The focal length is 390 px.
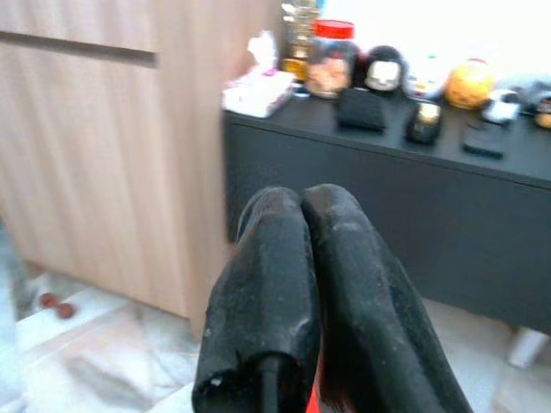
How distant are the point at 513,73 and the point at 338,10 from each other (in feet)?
1.526

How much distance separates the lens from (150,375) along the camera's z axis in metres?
0.934

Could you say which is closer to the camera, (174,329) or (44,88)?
(44,88)

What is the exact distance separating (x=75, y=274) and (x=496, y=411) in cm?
111.5

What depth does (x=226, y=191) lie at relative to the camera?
920 millimetres

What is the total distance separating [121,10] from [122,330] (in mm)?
793

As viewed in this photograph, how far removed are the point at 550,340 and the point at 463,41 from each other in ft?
2.796

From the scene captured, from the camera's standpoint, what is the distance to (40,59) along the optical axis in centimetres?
68.3

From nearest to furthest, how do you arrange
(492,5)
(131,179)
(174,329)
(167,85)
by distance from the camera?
(167,85), (131,179), (492,5), (174,329)

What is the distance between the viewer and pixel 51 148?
0.808m

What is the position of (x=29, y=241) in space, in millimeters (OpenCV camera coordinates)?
(-660, 93, 1049)

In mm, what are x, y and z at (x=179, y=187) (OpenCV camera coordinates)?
(-183, -36, 742)

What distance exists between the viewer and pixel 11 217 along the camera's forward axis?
1.015 metres

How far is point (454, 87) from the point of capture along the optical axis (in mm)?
915

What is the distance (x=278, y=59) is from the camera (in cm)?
102.8

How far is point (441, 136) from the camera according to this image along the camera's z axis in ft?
2.597

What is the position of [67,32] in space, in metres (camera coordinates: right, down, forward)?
(-0.334, -0.280, 0.628)

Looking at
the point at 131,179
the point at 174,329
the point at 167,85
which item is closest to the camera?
the point at 167,85

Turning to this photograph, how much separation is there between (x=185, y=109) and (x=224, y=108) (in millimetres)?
138

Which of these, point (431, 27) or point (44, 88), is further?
point (431, 27)

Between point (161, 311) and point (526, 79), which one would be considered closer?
point (526, 79)

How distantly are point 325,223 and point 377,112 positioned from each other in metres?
0.798

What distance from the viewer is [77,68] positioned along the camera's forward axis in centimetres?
66.4
